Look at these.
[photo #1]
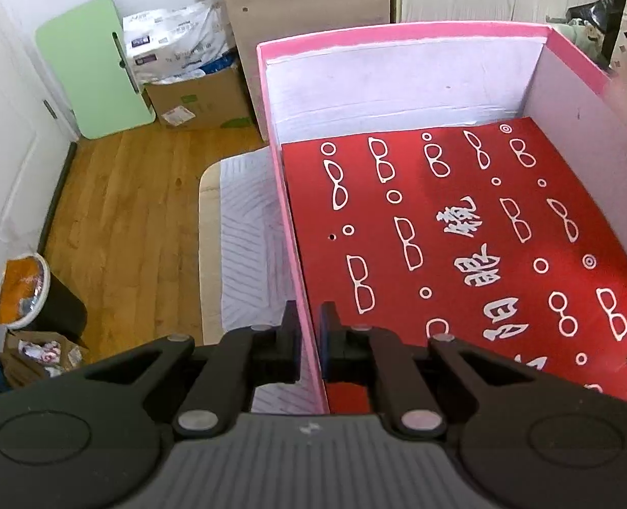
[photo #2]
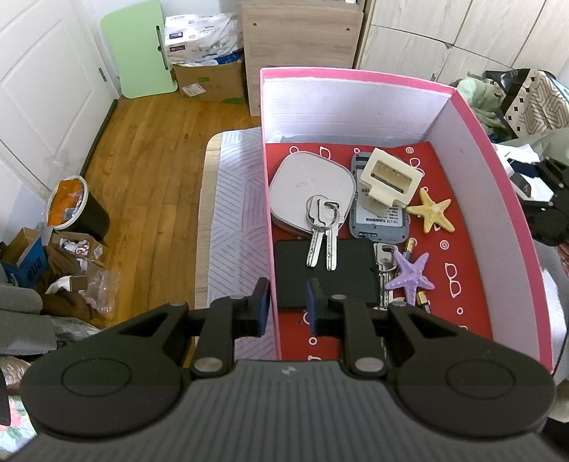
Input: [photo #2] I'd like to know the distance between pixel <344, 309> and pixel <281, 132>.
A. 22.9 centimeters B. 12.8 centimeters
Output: A.
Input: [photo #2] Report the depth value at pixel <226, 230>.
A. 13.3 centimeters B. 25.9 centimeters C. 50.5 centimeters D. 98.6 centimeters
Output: B.
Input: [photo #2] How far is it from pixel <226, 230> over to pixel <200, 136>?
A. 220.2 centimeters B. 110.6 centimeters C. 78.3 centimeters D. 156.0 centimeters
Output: B.
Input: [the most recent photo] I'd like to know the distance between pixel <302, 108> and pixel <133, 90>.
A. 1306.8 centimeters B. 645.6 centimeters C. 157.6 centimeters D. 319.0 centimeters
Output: C.
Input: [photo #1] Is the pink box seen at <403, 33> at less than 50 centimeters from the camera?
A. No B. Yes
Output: B.
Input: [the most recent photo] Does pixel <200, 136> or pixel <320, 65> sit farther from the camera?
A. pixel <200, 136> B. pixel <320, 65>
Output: A.
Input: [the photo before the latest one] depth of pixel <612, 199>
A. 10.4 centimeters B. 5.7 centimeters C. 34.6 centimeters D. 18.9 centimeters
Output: D.
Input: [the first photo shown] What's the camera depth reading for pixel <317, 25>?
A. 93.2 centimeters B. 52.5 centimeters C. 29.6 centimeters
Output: A.
